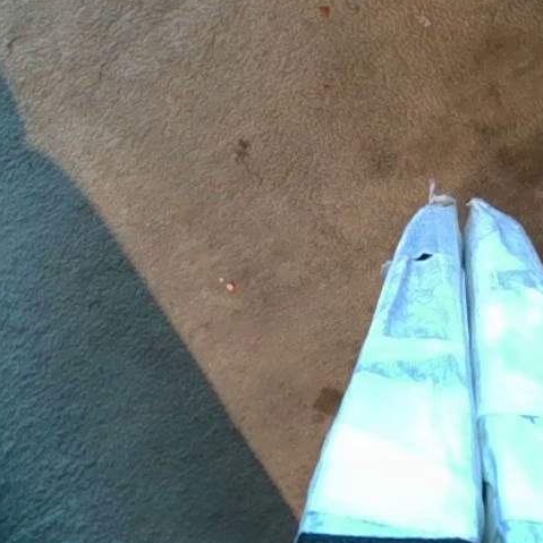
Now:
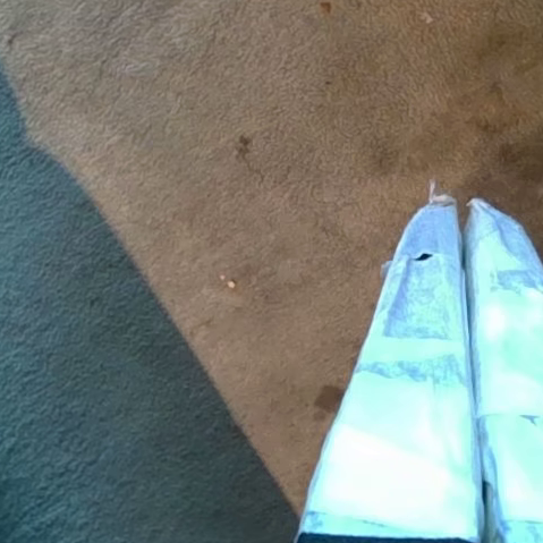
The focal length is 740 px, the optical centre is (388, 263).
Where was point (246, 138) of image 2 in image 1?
[245, 141]
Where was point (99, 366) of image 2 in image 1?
[98, 369]
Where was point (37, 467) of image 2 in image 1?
[36, 470]
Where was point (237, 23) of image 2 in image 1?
[236, 26]
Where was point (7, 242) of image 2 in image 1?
[6, 245]
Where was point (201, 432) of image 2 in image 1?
[200, 435]
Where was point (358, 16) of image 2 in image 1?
[357, 19]
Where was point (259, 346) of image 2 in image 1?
[257, 348]
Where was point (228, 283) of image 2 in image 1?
[227, 286]
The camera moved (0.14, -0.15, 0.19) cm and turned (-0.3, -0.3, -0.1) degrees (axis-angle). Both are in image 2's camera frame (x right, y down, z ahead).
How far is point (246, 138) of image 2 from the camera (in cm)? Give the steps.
In image 1: (245, 141)
Lens distortion: small
With the camera's turn undone = (245, 141) rotated by (0.3, 0.3, 0.1) degrees = (249, 137)
Disparity in x = 249 − 246 = 3 px, too small to triangulate
Depth ≈ 50.1 cm
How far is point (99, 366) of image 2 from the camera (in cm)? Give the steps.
In image 1: (98, 369)
Lens distortion: small
With the camera's turn undone = (98, 369) rotated by (0.3, 0.3, 0.1) degrees = (102, 364)
Disparity in x = 102 − 99 = 3 px, too small to triangulate
Depth ≈ 54.6 cm
